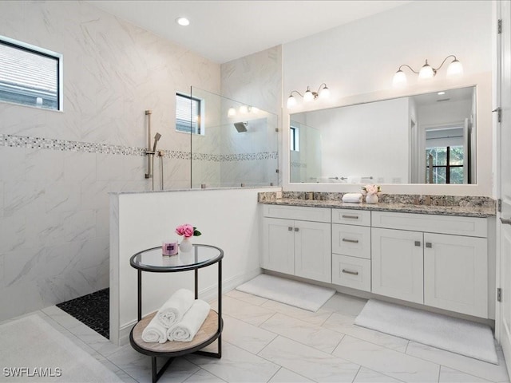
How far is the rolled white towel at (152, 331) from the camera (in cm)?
159.5
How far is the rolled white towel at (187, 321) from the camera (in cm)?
162.6
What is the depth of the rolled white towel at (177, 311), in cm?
171.2
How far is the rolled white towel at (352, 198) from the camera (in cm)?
282.0
